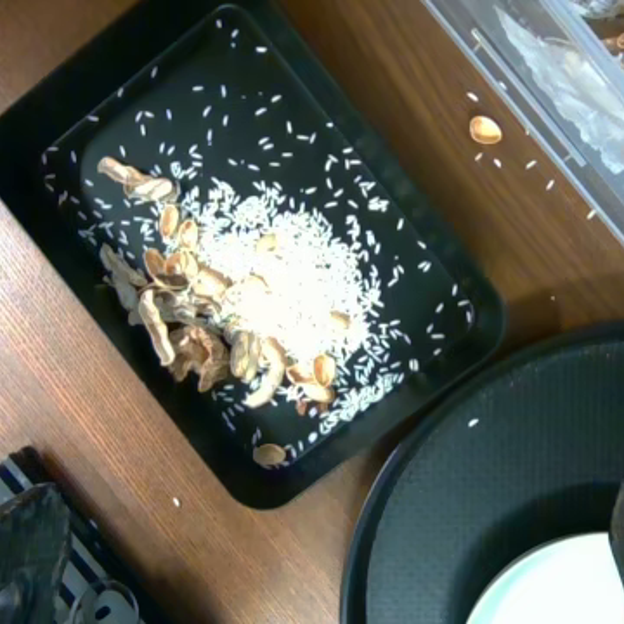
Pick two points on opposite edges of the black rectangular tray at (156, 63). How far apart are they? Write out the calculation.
True span ~ 28.4 cm
Edges: (91, 42), (391, 428)
Span in the image = sqrt((391 - 91)**2 + (428 - 42)**2) = 489 px
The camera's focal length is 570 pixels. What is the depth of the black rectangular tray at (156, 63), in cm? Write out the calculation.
Distance from the camera = focal length * true span / span in the image = 570 * 28.4 / 489 = 33.1 cm
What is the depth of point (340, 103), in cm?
33.1
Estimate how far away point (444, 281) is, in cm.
34.7
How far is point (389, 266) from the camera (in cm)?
34.7
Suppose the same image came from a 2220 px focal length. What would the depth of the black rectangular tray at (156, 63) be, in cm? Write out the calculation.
Distance from the camera = focal length * true span / span in the image = 2220 * 28.4 / 489 = 128.9 cm
